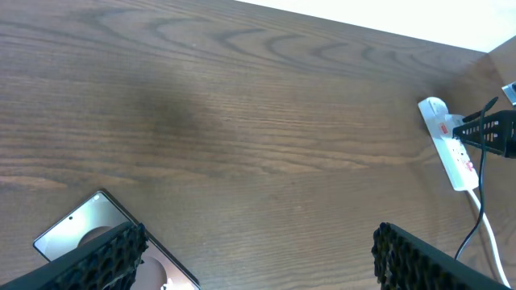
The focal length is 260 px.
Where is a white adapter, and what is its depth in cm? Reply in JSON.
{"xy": [441, 122], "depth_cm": 53.2}
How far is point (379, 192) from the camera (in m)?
0.453
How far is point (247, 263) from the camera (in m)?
0.331
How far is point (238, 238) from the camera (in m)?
0.339
